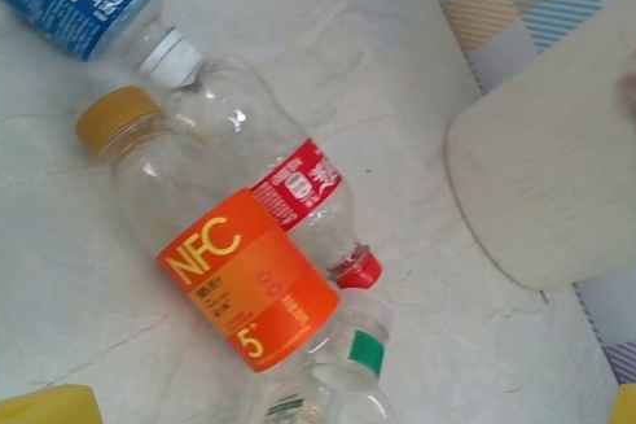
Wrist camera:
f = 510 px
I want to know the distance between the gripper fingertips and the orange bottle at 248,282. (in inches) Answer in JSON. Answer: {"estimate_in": 5.7}
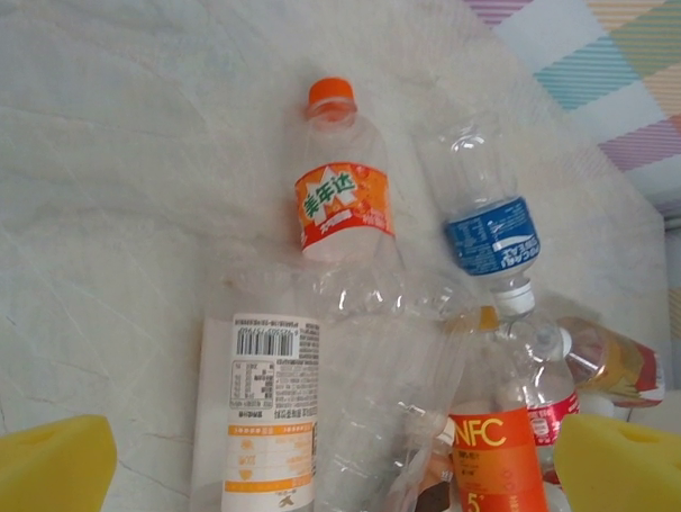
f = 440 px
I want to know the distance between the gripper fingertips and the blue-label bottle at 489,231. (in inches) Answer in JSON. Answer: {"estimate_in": 10.7}
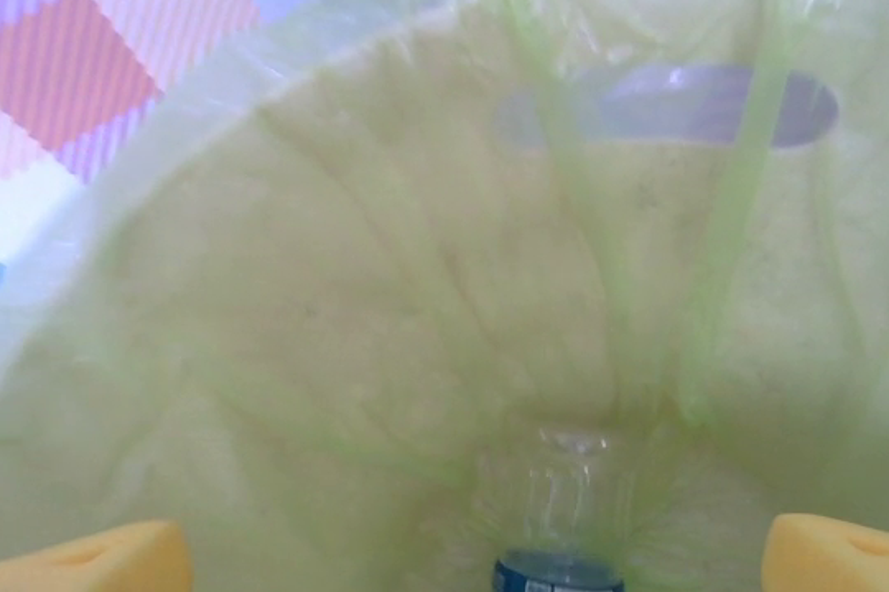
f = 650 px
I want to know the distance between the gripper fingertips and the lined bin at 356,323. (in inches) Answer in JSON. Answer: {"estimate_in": 4.8}
